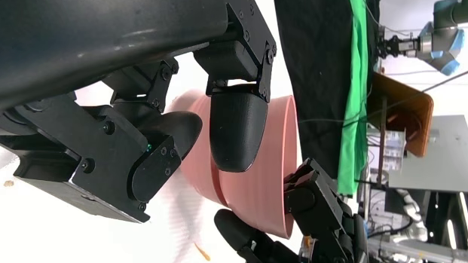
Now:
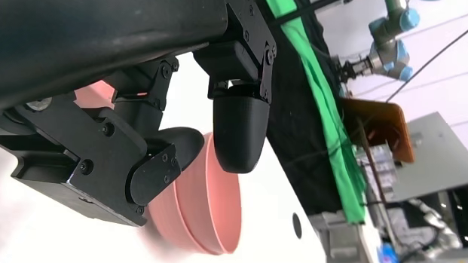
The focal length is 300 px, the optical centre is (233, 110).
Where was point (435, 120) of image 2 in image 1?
[458, 122]
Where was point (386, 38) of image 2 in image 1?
[448, 23]
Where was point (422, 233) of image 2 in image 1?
[392, 218]
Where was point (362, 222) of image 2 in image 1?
[350, 196]
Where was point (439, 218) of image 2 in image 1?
[417, 212]
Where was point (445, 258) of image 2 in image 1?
[408, 245]
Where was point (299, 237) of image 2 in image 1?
hidden
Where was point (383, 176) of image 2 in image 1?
[387, 161]
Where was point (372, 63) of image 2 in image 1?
[421, 46]
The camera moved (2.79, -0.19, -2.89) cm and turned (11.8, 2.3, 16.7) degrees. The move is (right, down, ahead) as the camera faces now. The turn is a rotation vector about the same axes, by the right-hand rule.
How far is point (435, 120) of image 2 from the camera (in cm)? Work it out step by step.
Same point in image 1: (458, 122)
Lens distortion: small
Without the rotation = (458, 122) rotated by (-11.8, -2.3, -16.7) degrees = (444, 120)
Shift in x = 444 - 435 = 9 px, too small to triangulate
Estimated depth ≈ 151.5 cm
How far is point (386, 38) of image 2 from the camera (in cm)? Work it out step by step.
Same point in image 1: (448, 23)
Lens distortion: small
Without the rotation = (448, 23) rotated by (-11.8, -2.3, -16.7) degrees = (397, 36)
Shift in x = 397 - 386 = 11 px
Pixels from centre = 397 - 233 = 164 px
Depth = (focal length * move right - pixels from centre * move ahead) / shift = (300 * 2.79 - 164 * (-2.89)) / 11 = (837 - (-473.96)) / 11 = 1310.96 / 11 = 119.2 cm
